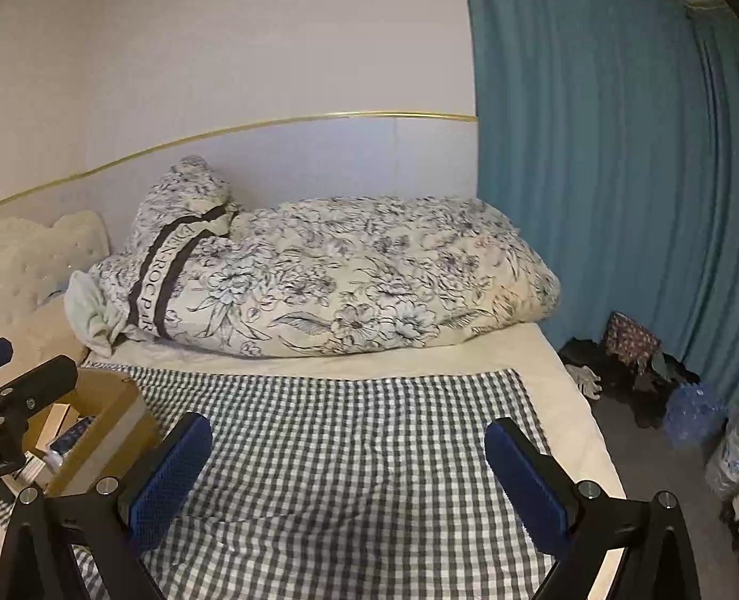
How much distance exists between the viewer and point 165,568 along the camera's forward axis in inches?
10.21

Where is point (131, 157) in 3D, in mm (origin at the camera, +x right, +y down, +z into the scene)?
(-1220, -777, 1272)

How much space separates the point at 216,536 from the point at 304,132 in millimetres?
1353

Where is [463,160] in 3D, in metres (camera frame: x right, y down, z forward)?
(0.385, -0.570, 1.221)

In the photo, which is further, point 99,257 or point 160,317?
point 99,257

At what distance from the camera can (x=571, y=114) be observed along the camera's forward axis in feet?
3.572

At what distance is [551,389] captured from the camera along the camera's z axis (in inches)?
22.14

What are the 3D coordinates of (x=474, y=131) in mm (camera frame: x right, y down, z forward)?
(430, -685, 1163)

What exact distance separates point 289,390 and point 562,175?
55.40 inches

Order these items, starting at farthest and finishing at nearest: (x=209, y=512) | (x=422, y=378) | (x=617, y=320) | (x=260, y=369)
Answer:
(x=617, y=320) → (x=260, y=369) → (x=422, y=378) → (x=209, y=512)

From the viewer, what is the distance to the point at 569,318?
156.0 centimetres

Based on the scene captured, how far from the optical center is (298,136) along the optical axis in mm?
1225

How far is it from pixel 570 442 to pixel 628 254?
4.909 feet

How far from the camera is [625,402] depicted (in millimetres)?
1193

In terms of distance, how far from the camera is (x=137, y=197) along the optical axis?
136.5 centimetres

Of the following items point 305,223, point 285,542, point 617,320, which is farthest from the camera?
point 617,320

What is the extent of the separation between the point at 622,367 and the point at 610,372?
109 mm

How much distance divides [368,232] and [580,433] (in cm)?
70.7

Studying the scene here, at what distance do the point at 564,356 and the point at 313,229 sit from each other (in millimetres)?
1475

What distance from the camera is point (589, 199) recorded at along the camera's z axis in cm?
125.2

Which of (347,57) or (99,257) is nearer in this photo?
(347,57)

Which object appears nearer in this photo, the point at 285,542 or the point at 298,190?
the point at 285,542

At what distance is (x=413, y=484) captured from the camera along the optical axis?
41.4cm
